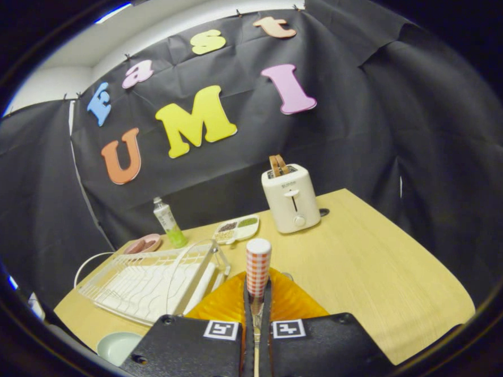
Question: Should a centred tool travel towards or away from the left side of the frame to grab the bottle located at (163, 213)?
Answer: towards

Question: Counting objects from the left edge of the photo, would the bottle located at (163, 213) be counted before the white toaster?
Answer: yes

